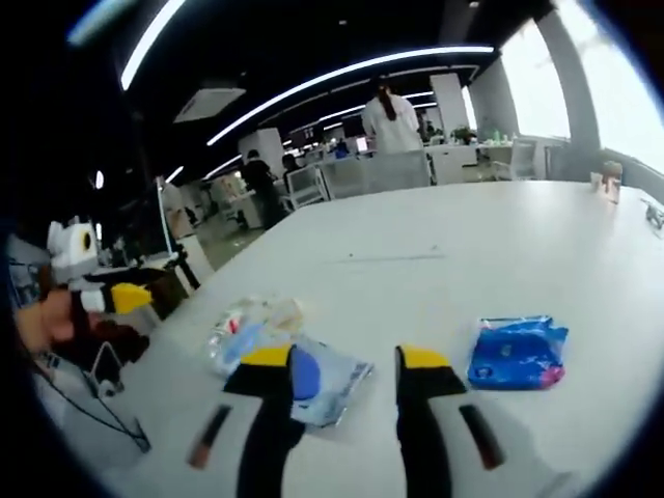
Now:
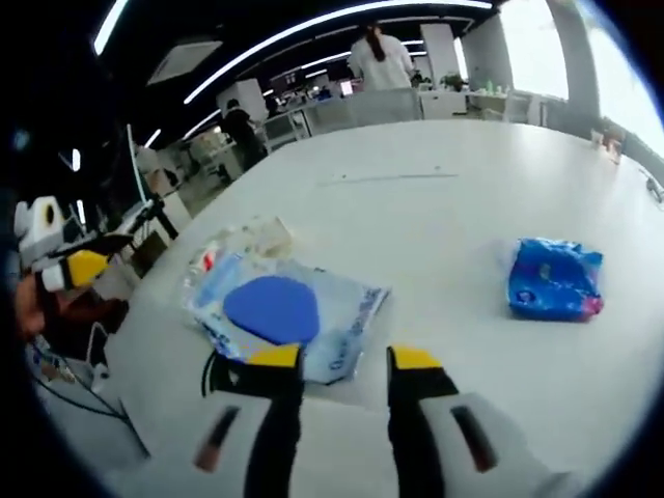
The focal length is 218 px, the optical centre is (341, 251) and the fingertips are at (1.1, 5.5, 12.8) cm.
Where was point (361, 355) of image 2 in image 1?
[345, 409]
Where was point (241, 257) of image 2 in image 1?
[260, 327]
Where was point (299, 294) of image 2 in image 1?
[305, 361]
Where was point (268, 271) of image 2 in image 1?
[282, 341]
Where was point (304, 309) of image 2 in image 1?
[308, 373]
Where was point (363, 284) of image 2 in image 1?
[356, 359]
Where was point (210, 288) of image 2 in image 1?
[234, 349]
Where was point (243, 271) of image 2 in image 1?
[261, 339]
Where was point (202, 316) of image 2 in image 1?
[228, 370]
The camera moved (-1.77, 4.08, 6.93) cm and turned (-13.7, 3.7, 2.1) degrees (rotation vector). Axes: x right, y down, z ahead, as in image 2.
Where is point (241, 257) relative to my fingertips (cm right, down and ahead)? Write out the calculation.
Same point in image 1: (260, 327)
Lens distortion: too large to triangulate
Depth: about 25.9 cm
Right of the camera: about -12.8 cm
Down from the camera: about 0.8 cm
From the fingertips = (right, down, depth) - fingertips = (-12.8, 0.8, 25.9) - (1.1, 5.5, 12.8) = (-13.9, -4.7, 13.1) cm
Between the fingers? no
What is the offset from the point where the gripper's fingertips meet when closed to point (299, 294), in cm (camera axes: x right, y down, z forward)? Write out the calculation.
Same point in image 1: (305, 361)
Lens distortion: too large to triangulate
Depth: about 20.9 cm
Right of the camera = (x - centre x) * depth / focal length = (299 - 341) * 20.9 / 218 = -4.0 cm
Down from the camera = (y - centre y) * depth / focal length = (294 - 251) * 20.9 / 218 = 4.1 cm
From the fingertips = (right, down, depth) - fingertips = (-4.0, 4.1, 20.9) - (1.1, 5.5, 12.8) = (-5.1, -1.4, 8.1) cm
Between the fingers? no
